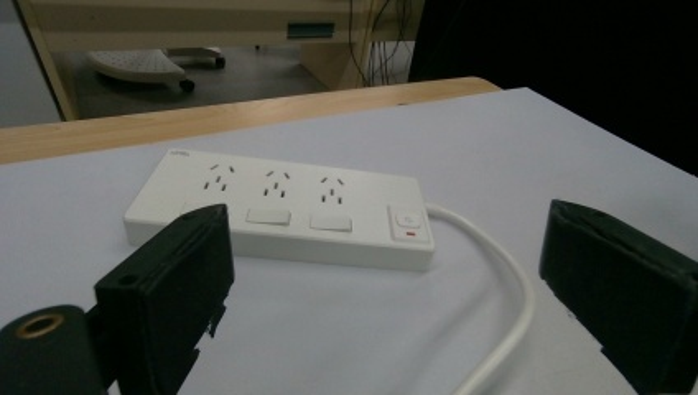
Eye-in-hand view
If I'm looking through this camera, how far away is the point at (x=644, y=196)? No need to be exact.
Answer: 41 centimetres
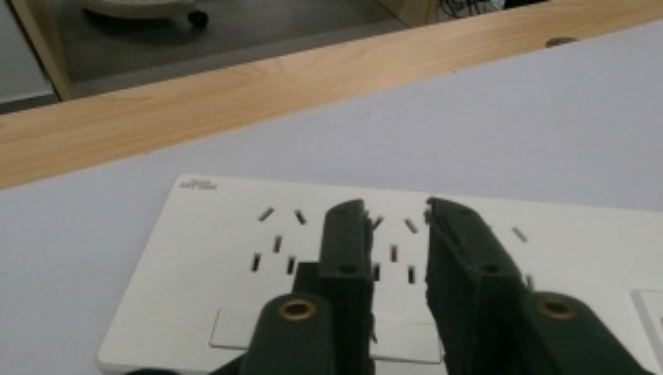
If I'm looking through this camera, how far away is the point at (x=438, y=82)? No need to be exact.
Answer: 30 centimetres
